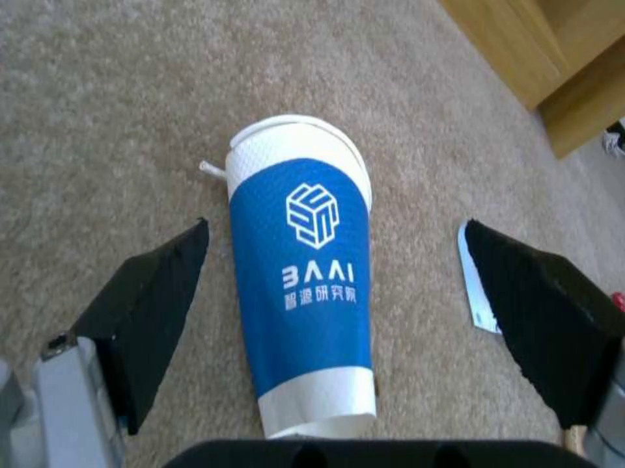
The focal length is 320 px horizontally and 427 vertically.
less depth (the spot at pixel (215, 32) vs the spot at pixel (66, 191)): The spot at pixel (66, 191).
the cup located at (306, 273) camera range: 16 centimetres.
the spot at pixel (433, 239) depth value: 32 centimetres.
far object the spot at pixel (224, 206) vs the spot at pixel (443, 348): The spot at pixel (443, 348).
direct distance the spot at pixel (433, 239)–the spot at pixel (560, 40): 61 centimetres.
